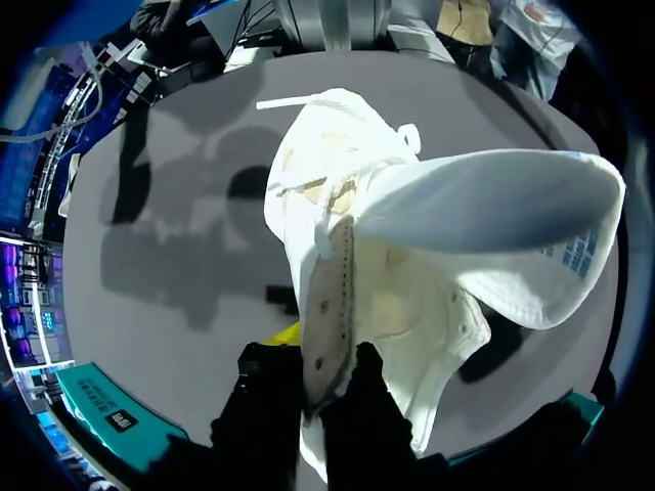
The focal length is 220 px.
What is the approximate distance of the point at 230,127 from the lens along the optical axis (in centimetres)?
23.6

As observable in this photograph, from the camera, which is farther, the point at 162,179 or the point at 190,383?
the point at 162,179

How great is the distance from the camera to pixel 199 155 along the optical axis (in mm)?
237

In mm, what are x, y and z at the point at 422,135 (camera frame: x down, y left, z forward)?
(-123, -114, 202)

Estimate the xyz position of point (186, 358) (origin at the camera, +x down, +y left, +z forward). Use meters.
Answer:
(0.144, 0.170, 0.209)

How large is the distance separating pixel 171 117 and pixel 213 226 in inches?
9.87

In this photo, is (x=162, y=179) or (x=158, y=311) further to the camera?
(x=162, y=179)

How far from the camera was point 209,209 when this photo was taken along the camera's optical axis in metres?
0.225

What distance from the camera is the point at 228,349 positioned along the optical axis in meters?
0.204

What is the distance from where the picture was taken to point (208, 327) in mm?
209

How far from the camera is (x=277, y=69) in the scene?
0.788 ft

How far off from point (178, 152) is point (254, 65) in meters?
0.185

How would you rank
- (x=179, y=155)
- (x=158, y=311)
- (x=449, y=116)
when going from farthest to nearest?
1. (x=179, y=155)
2. (x=158, y=311)
3. (x=449, y=116)

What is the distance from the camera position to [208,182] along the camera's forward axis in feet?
0.753

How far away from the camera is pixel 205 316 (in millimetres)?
211

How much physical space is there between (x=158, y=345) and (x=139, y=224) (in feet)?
0.590

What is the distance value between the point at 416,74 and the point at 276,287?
0.333 metres

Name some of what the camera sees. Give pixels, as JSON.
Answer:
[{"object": "tongue", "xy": [491, 220]}]
